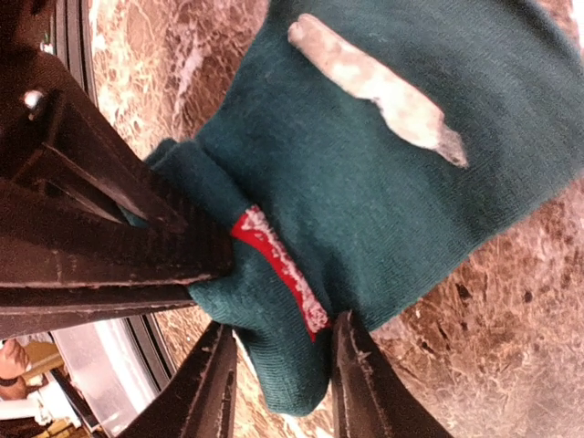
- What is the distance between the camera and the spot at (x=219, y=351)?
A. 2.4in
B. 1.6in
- A. 2.4in
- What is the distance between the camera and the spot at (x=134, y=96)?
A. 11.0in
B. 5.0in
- B. 5.0in
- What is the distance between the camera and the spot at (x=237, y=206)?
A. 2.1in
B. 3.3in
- B. 3.3in
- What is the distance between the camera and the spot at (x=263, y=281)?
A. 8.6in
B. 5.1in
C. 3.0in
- C. 3.0in
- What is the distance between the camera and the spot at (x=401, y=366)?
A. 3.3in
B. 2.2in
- A. 3.3in
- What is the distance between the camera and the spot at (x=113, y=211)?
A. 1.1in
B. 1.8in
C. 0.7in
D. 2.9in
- D. 2.9in
